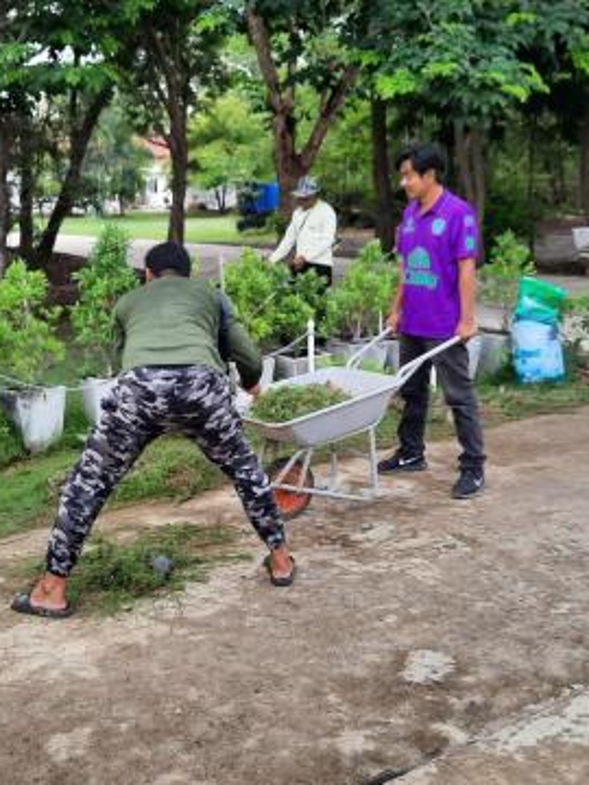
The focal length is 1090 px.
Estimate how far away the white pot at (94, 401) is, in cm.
709.0
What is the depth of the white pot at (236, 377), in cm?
757.0
